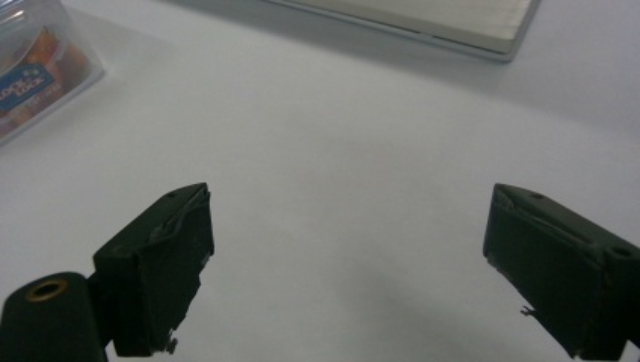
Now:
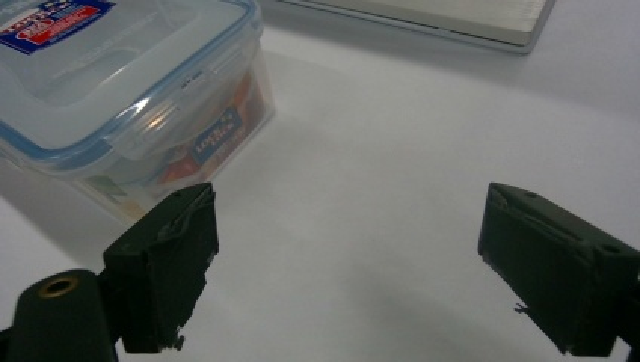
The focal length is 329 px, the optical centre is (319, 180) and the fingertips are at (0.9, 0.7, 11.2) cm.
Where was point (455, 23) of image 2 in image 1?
[437, 28]
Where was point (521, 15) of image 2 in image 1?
[504, 23]
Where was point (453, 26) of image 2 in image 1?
[435, 31]
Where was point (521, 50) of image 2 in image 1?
[502, 58]
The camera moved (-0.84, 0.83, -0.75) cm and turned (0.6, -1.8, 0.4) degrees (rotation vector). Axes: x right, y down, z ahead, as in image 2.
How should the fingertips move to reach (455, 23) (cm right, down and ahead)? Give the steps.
Match in image 1: (437, 28)
Lens distortion: small
With the camera's turn undone = (437, 28) rotated by (-0.6, 1.8, -0.4) degrees = (447, 30)
Disparity in x = 447 - 455 = -8 px, too small to triangulate
Depth ≈ 23.0 cm
Right of the camera ≈ 9.6 cm
Down from the camera ≈ -11.1 cm
Offset = (right, down, depth) - fingertips = (9.6, -11.1, 23.0) - (0.9, 0.7, 11.2) = (8.7, -11.8, 11.8) cm
Between the fingers? no
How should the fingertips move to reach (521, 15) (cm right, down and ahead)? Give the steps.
Match in image 1: (504, 23)
Lens distortion: small
With the camera's turn undone = (504, 23) rotated by (-0.6, 1.8, -0.4) degrees = (516, 23)
Disparity in y = 23 - 15 = 8 px, too small to triangulate
Depth ≈ 22.0 cm
Right of the camera ≈ 13.7 cm
Down from the camera ≈ -11.2 cm
Offset = (right, down, depth) - fingertips = (13.7, -11.2, 22.0) - (0.9, 0.7, 11.2) = (12.8, -11.9, 10.8) cm
Between the fingers? no
